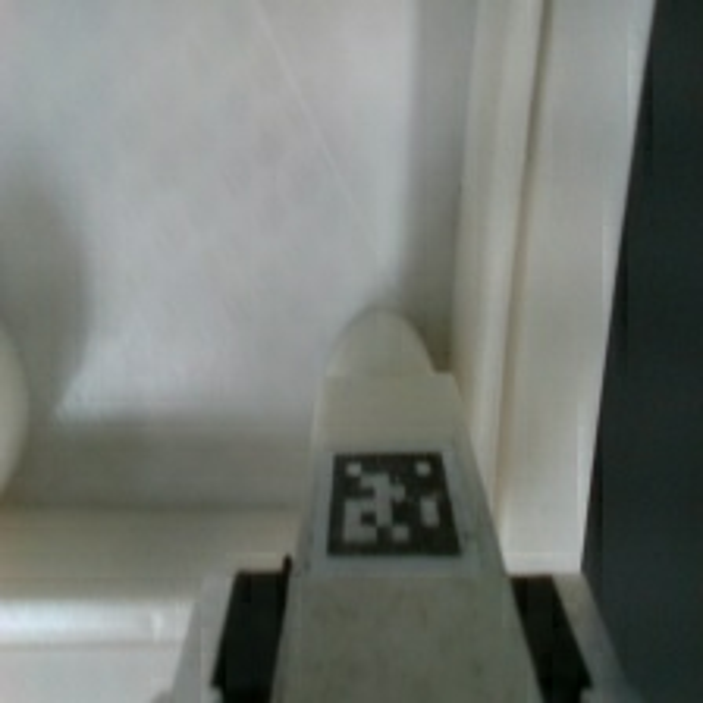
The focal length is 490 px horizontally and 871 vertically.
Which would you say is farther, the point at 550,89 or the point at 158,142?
the point at 158,142

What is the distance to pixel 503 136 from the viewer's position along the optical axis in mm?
104

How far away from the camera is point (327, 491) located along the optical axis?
7.9 centimetres

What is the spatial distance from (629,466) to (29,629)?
6.61 inches

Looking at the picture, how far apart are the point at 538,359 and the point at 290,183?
0.219 ft

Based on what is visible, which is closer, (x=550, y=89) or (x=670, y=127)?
(x=550, y=89)

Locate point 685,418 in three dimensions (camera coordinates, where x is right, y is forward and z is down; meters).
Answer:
(0.098, 0.149, 0.012)

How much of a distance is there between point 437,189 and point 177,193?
6.9 cm

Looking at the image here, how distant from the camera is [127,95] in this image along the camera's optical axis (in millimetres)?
126

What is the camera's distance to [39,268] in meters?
0.133

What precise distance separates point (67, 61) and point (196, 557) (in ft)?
0.256

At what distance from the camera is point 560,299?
11.1 cm

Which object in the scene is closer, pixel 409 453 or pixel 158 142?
pixel 409 453

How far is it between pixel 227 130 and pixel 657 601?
15.5cm

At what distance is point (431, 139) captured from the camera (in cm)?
13.0

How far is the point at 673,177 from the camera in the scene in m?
0.135

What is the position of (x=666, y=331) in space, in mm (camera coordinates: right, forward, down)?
(89, 143, -2)

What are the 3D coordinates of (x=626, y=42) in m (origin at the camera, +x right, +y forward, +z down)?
(0.055, 0.101, -0.035)

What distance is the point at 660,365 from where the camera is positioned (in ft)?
0.476

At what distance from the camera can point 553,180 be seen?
0.349 ft

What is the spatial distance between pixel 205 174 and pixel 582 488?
10.4cm
